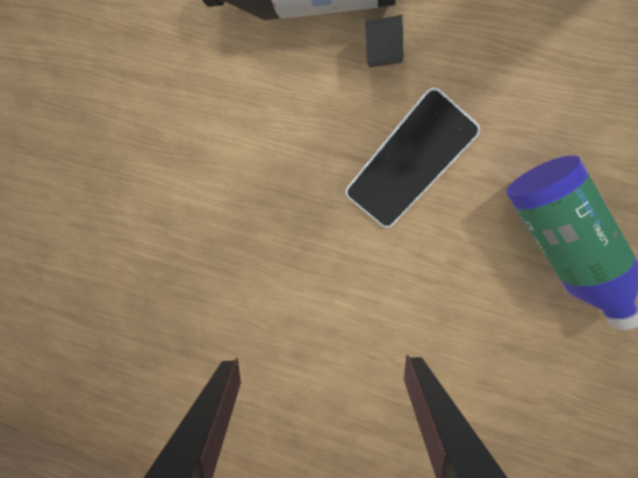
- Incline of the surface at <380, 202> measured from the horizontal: 0 degrees
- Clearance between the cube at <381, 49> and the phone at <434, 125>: 3.6 centimetres
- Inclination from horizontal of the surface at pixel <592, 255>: 8 degrees
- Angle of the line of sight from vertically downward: 24 degrees
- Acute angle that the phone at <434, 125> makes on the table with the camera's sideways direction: 53 degrees
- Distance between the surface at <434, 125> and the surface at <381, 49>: 8.8 centimetres
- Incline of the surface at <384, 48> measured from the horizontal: 0 degrees
